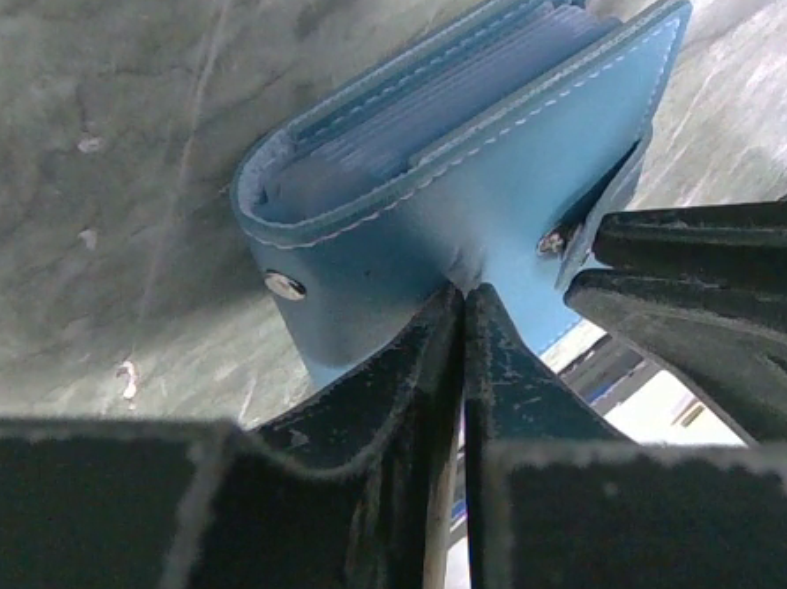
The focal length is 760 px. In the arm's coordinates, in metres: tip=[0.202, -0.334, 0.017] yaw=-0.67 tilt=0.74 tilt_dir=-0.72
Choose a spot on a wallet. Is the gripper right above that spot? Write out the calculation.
Wallet: pixel (449, 173)
Going straight down, the gripper lands at: (410, 240)
Error right in the image ~ -0.005 m (measured parallel to the ground, though from here the point appears right of the landing spot)
Error up in the image ~ 0.045 m
Image right, in the arm's axes = (cos(yaw), sin(yaw)) = (cos(-0.67), sin(-0.67)) = (0.784, -0.621)
Image up, in the arm's axes = (-sin(yaw), cos(yaw)) = (0.621, 0.784)
Move = error right * image right + error up * image up = -0.005 * (0.784, -0.621) + 0.045 * (0.621, 0.784) = (0.024, 0.038) m
New position = tip + move = (0.202, -0.334) + (0.024, 0.038) = (0.226, -0.296) m
Distance to move = sqrt(0.024**2 + 0.038**2) = 0.045 m
Lined up (within 0.02 m)? 0.045 >= 0.02, so no
